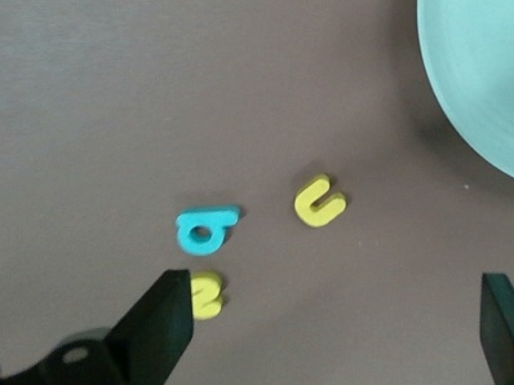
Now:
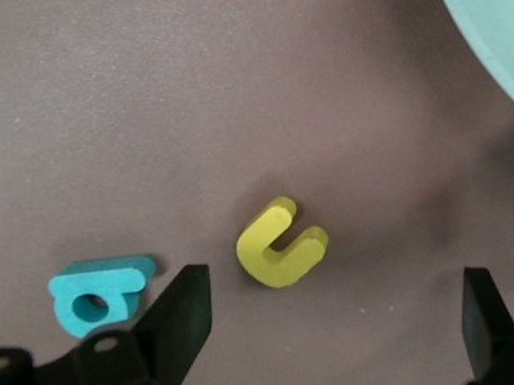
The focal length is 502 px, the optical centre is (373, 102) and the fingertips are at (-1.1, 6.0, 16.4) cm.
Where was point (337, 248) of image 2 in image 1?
[350, 204]
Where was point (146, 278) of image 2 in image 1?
[238, 217]
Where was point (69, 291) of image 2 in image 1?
[188, 223]
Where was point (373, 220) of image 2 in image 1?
[372, 189]
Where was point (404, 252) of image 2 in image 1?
[386, 209]
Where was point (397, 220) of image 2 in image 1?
[383, 189]
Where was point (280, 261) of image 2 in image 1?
[319, 211]
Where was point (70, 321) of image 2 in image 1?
[186, 242]
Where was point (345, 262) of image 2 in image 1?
[354, 213]
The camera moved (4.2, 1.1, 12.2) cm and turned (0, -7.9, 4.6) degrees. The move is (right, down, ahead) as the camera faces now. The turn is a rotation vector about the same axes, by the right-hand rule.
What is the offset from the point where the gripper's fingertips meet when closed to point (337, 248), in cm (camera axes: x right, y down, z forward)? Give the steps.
Same point in image 1: (350, 204)
Lens distortion: small
Corrected for the turn = (350, 204) rotated by (0, 7.9, -4.6) degrees = (428, 203)
Disparity in x = 428 − 337 = 91 px
Pixels from centre = 428 − 373 = 55 px
Depth = (focal length × move right − pixels from centre × move ahead) ÷ disparity = (502 × 4.2 − 55 × 12.2) ÷ 91 = (2108.4 − 671) ÷ 91 = 1437.4 ÷ 91 = 15.8 cm
Right of the camera = (x − centre x) × depth ÷ focal length = (337 − 373) × 15.8 ÷ 502 = -1.1 cm
Down from the camera = (y − centre y) × depth ÷ focal length = (248 − 102) × 15.8 ÷ 502 = 4.6 cm
Offset = (right, down, depth) − fingertips = (-1.1, 4.6, 15.8) − (-1.1, 6.0, 16.4) = (0.0, -1.4, -0.6) cm
Would the fingertips close on that exact spot? maybe
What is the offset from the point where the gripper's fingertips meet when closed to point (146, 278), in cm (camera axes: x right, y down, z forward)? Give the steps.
Same point in image 1: (238, 217)
Lens distortion: small
Corrected for the turn = (238, 217) rotated by (0, 7.9, -4.6) degrees = (319, 222)
Disparity in x = 319 − 146 = 173 px
Pixels from centre = 319 − 373 = -54 px
Depth = (focal length × move right − pixels from centre × move ahead) ÷ disparity = (502 × 4.2 − (-54) × 12.2) ÷ 173 = (2108.4 − (-658.8)) ÷ 173 = 2767.2 ÷ 173 = 16.0 cm
Right of the camera = (x − centre x) × depth ÷ focal length = (146 − 373) × 16.0 ÷ 502 = -7.2 cm
Down from the camera = (y − centre y) × depth ÷ focal length = (278 − 102) × 16.0 ÷ 502 = 5.6 cm
Offset = (right, down, depth) − fingertips = (-7.2, 5.6, 16.0) − (-1.1, 6.0, 16.4) = (-6.1, -0.4, -0.4) cm
Would the fingertips close on that exact spot? no
